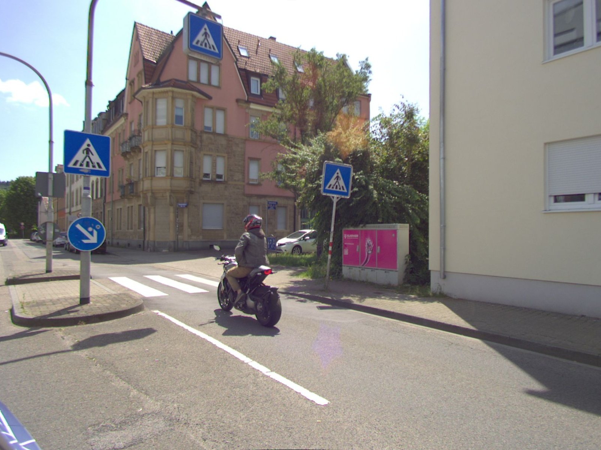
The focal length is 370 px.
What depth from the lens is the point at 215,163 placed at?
26853 mm

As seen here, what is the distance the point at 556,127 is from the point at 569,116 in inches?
10.9

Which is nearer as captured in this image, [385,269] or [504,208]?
[504,208]

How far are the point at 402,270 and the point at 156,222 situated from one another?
1981 centimetres

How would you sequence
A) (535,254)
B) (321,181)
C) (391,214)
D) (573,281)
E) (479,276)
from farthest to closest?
(321,181) > (391,214) > (479,276) > (535,254) > (573,281)

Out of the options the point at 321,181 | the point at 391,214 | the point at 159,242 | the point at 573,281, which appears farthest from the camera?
the point at 159,242

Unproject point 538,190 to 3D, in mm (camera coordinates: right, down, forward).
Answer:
(4471, -628, 7121)

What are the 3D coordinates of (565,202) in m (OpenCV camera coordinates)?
(4.76, -0.39, 6.80)

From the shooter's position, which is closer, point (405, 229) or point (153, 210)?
point (405, 229)

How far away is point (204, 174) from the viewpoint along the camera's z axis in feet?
85.8

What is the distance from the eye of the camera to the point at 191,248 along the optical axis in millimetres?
22423

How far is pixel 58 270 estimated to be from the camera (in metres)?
10.6

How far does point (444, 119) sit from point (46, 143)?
11377mm

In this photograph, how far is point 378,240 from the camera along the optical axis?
400 inches

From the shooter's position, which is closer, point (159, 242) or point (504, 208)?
point (504, 208)

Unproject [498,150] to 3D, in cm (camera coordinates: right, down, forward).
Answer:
(402, -146, 767)

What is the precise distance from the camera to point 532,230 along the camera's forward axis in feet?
23.7

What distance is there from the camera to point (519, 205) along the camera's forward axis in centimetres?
736

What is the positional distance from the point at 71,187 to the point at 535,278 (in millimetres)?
58126

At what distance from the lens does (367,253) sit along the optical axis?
1046cm

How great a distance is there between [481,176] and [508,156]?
0.61 meters

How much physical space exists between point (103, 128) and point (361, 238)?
271 inches

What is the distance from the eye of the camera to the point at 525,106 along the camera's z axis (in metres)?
7.32
